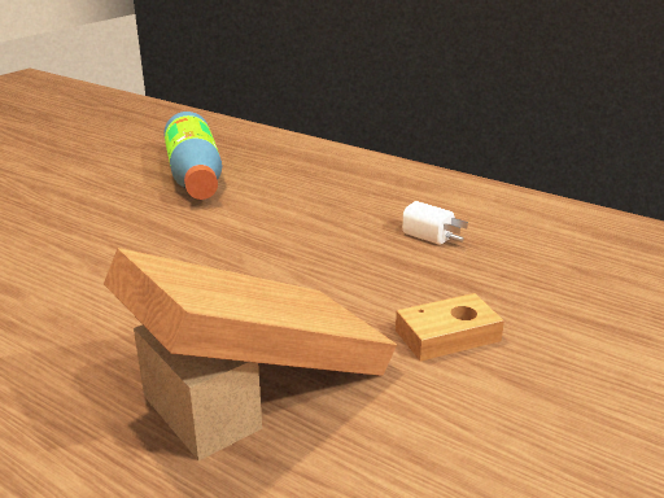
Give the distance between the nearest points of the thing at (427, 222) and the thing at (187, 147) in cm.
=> 17.9
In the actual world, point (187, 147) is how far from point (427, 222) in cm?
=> 24.9
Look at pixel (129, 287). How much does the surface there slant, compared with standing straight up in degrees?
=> 30
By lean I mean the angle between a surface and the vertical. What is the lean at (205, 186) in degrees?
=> 0
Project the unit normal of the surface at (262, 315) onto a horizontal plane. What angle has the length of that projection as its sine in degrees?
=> 30
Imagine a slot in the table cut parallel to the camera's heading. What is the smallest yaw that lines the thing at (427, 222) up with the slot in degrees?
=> 52
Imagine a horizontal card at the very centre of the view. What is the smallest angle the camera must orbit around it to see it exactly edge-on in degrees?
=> 28
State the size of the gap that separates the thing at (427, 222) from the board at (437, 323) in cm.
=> 9.5
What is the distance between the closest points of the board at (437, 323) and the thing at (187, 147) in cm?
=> 25.6
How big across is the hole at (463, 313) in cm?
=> 1.8
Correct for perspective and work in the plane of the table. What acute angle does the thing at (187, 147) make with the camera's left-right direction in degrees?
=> 75
